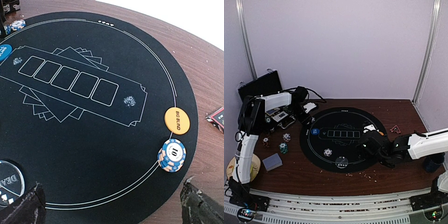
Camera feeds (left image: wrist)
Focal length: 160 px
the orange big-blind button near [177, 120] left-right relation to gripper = Right.
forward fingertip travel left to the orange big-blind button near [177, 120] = 6.2 inches.
